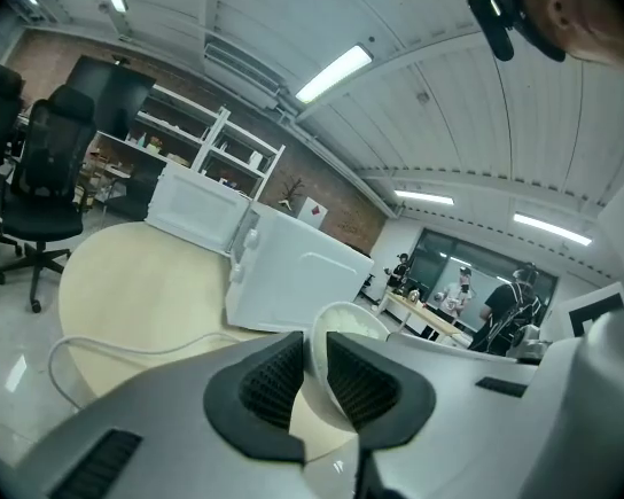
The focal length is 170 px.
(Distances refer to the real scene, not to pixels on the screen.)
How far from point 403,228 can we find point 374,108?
11.615ft

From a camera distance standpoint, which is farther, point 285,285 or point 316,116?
point 316,116

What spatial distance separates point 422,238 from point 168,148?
19.476 feet

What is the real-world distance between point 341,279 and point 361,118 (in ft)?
9.265

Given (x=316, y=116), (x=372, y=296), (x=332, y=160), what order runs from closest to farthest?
(x=316, y=116), (x=332, y=160), (x=372, y=296)

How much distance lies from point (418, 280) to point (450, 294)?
5.673 ft

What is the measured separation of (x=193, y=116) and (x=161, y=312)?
10.601 ft

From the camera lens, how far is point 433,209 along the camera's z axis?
3.701 meters

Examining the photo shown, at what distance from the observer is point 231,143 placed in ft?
8.300

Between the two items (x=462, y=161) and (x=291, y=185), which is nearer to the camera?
(x=462, y=161)

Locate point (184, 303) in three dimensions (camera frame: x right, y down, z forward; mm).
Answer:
(-276, 117, 317)

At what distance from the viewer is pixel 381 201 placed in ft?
13.594

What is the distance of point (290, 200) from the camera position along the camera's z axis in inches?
119.88

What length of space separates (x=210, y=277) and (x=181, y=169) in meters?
0.411

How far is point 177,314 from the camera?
27.9 cm

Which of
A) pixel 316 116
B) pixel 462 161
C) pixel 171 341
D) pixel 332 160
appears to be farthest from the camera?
pixel 332 160

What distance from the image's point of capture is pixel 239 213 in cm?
64.2

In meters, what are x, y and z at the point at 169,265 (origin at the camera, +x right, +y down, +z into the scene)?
(-0.396, 0.046, 0.403)

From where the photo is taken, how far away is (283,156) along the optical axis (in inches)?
121.73

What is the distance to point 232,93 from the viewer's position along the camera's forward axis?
217.7 centimetres

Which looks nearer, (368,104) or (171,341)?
(171,341)

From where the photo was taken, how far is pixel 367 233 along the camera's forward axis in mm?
4910

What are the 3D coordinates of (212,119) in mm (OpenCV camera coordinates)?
(-1427, -1858, 1938)
